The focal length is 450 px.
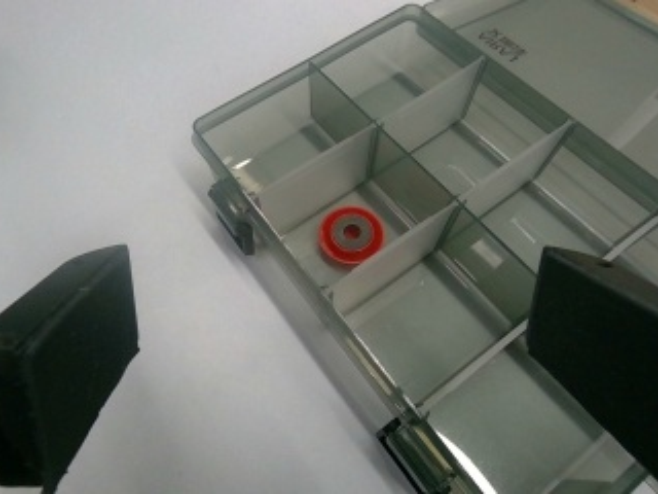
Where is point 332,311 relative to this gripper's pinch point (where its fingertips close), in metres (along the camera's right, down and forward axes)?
(0.002, 0.016, 0.043)

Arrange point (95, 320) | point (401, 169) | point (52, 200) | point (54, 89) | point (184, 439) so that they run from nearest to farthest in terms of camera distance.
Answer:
point (95, 320) < point (184, 439) < point (401, 169) < point (52, 200) < point (54, 89)

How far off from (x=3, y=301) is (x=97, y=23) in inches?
7.48

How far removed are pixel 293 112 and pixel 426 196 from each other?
0.083 meters

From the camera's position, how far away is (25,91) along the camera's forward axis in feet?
0.824

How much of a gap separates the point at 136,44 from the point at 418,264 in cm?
21.8

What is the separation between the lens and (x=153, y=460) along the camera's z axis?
0.168 m

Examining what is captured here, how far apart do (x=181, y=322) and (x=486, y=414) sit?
0.426 feet

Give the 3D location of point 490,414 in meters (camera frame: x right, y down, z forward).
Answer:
(0.062, 0.065, 0.178)

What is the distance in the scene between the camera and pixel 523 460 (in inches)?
6.74

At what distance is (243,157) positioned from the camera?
226mm

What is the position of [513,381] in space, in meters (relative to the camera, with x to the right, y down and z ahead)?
(0.072, 0.053, 0.183)

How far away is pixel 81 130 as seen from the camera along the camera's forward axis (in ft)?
0.784

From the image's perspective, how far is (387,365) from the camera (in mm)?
186

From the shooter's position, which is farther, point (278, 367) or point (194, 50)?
point (194, 50)

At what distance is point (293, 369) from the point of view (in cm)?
18.5

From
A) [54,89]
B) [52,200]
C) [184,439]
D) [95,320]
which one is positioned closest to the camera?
[95,320]

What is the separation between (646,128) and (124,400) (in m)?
0.283

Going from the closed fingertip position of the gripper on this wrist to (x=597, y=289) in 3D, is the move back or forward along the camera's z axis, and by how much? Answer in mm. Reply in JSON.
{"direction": "back", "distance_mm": 33}

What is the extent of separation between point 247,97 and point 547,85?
0.167 m

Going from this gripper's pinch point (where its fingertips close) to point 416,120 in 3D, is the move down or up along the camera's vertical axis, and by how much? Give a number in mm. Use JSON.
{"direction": "up", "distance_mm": 64}

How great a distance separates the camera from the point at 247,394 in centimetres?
18.0

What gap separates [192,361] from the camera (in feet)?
0.606

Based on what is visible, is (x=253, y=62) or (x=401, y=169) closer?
(x=401, y=169)

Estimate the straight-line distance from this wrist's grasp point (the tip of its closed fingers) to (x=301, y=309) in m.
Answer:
0.086

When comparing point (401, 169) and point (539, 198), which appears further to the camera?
point (539, 198)

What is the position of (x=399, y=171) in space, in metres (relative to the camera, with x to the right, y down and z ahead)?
(0.030, -0.032, 0.196)
